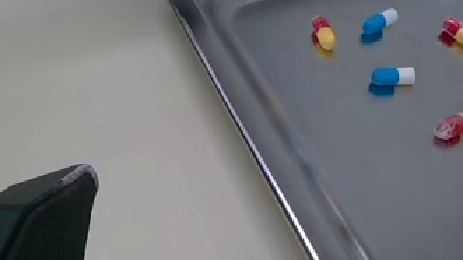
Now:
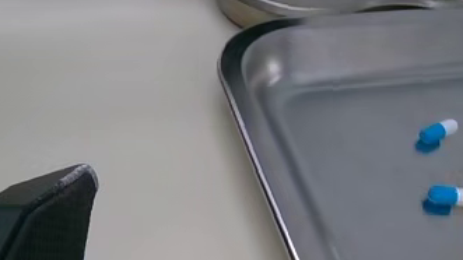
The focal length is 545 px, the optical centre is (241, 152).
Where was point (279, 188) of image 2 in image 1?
[229, 82]
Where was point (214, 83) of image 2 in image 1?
[164, 4]
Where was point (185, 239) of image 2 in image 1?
[151, 141]
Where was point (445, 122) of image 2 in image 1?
[385, 12]
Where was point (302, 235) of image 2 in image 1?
[253, 118]
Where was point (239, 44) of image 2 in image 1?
out of view
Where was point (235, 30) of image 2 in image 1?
out of view
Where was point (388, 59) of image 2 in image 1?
out of view
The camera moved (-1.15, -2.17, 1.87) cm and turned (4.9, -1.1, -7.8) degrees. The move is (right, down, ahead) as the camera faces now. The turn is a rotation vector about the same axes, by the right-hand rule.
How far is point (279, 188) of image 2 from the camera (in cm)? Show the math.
In image 1: (229, 82)
Lens distortion: small
Without the rotation = (229, 82) rotated by (-4.9, 1.1, 7.8) degrees = (246, 129)
Parallax in y = 129 − 188 = -59 px
Pixels from centre = 129 − 152 = -23 px
Depth = (focal length × move down − pixels from centre × move ahead) / parallax = (545 × (-2.17) − (-23) × 1.87) / (-59) = (-1182.65 − (-43.01)) / (-59) = -1139.64 / (-59) = 19.3 cm
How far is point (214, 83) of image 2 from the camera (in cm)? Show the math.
In image 1: (164, 4)
Lens distortion: small
Without the rotation = (164, 4) rotated by (-4.9, 1.1, 7.8) degrees = (193, 45)
Parallax in y = 45 − 83 = -38 px
Pixels from centre = 45 − 152 = -107 px
Depth = (focal length × move down − pixels from centre × move ahead) / parallax = (545 × (-2.17) − (-107) × 1.87) / (-38) = (-1182.65 − (-200.09)) / (-38) = -982.56 / (-38) = 25.9 cm
